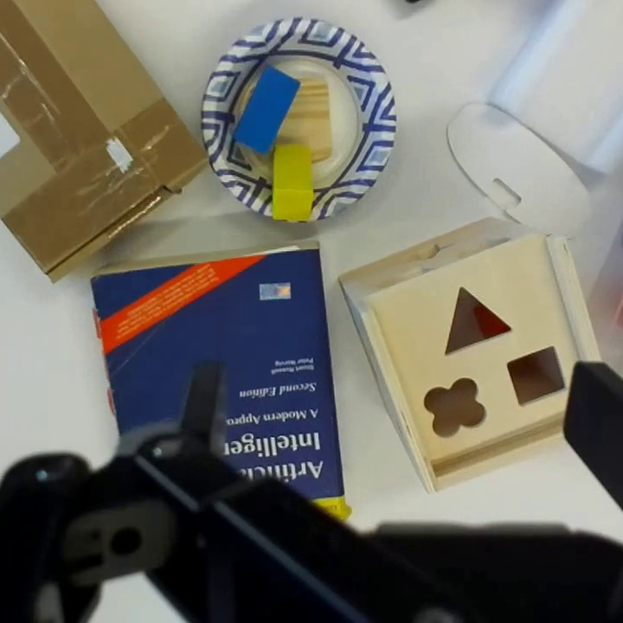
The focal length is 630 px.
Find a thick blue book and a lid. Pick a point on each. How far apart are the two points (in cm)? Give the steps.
Thick blue book: pixel (227, 345), depth ≈ 51.9 cm
Lid: pixel (422, 345), depth ≈ 42.9 cm
Offset in the image plane ≈ 13.9 cm
Depth offset = 51.9 - 42.9 = 9.0 cm
Distance = √(offset in the image plane² + depth offset²) = √(13.9² + 9.0²) = 16.6 cm
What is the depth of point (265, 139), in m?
0.489
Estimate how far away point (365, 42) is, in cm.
51.2
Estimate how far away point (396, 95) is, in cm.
52.1
